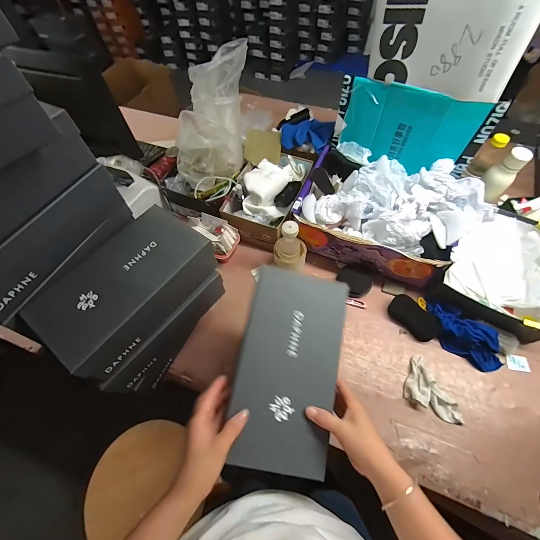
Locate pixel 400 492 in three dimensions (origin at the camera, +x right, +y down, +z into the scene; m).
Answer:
(0.162, 0.275, 0.337)

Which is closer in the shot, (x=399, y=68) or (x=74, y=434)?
(x=399, y=68)

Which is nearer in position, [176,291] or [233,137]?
[176,291]

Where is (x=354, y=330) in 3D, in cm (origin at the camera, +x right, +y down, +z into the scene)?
(21.9, 15.6, 70.5)

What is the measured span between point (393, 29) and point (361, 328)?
0.66 meters

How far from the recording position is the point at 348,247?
0.72 meters

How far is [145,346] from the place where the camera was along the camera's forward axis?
0.52 m

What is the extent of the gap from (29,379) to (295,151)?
1.88 m

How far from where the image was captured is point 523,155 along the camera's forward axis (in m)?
0.65

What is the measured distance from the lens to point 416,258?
642 mm

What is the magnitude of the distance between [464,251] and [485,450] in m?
0.48

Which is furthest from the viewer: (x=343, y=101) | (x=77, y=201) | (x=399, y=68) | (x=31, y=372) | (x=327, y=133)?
(x=31, y=372)

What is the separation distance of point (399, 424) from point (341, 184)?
617mm

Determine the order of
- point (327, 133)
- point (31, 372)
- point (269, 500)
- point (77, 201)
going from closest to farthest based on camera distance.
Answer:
point (269, 500)
point (77, 201)
point (327, 133)
point (31, 372)

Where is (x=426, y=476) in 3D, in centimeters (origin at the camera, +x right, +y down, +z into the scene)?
(31.2, 41.4, 54.4)

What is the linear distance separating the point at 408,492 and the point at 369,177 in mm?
624

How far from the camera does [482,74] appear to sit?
1.788ft

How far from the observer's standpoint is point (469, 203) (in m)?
0.67

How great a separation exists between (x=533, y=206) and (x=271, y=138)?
81.3cm

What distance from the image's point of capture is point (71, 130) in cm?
42.6

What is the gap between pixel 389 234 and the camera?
0.66m

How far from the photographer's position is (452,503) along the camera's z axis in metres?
0.54

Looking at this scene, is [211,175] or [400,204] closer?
[400,204]
